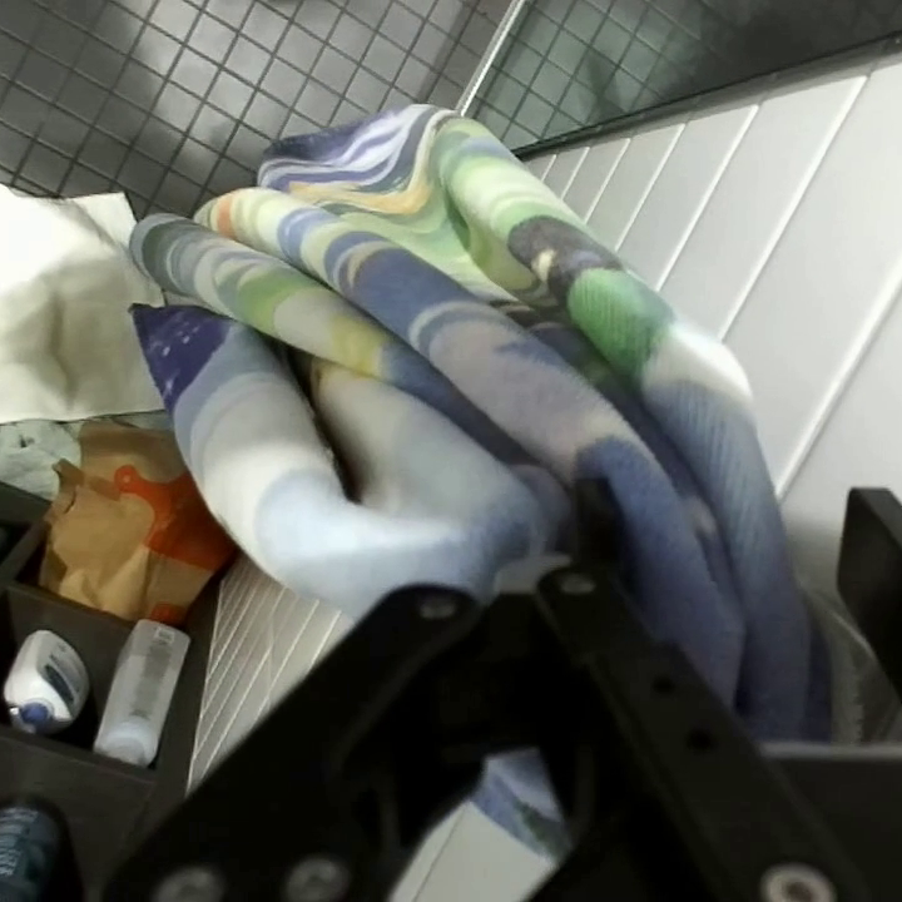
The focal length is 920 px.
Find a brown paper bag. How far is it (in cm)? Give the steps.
Position in the image: (133, 520)
Edges: (120, 616), (164, 431)
Size in the image = sqrt((164 - 120)**2 + (616 - 431)**2) = 190 px
Real size ~ 22.2 cm
Distance = focal length * real size / size in the image = 920 * 22.2 / 190 = 107.5 cm
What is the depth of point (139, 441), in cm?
111.0
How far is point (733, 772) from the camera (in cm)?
8.2
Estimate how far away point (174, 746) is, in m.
0.83
